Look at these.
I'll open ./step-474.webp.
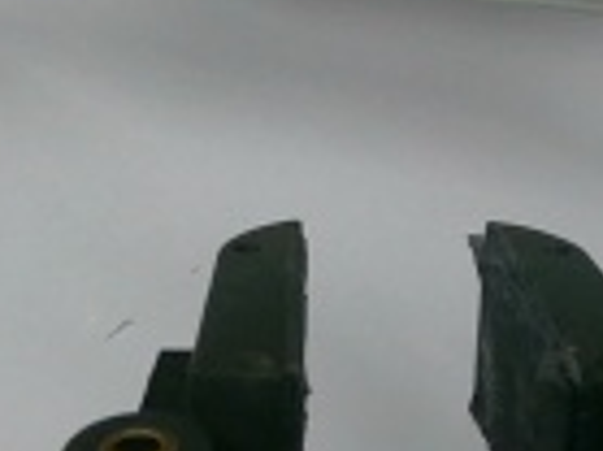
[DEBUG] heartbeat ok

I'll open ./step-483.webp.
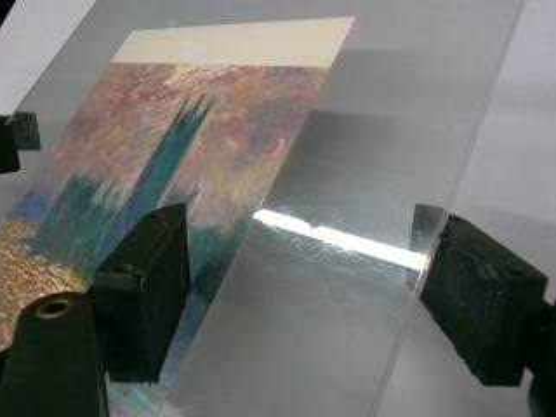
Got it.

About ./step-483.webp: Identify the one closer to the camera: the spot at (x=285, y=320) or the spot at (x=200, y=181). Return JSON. {"estimate": "spot at (x=285, y=320)"}
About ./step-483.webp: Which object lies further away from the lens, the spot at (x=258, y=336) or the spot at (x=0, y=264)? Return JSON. {"estimate": "spot at (x=0, y=264)"}
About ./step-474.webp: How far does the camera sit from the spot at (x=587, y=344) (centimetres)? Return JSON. {"estimate_cm": 7.3}
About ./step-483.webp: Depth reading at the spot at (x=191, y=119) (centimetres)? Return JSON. {"estimate_cm": 14.6}
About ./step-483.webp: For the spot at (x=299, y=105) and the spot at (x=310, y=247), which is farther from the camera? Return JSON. {"estimate": "spot at (x=299, y=105)"}
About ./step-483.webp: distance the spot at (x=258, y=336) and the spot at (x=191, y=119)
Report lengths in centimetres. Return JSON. {"estimate_cm": 9.5}
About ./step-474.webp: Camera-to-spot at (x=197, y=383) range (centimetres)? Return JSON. {"estimate_cm": 7.4}
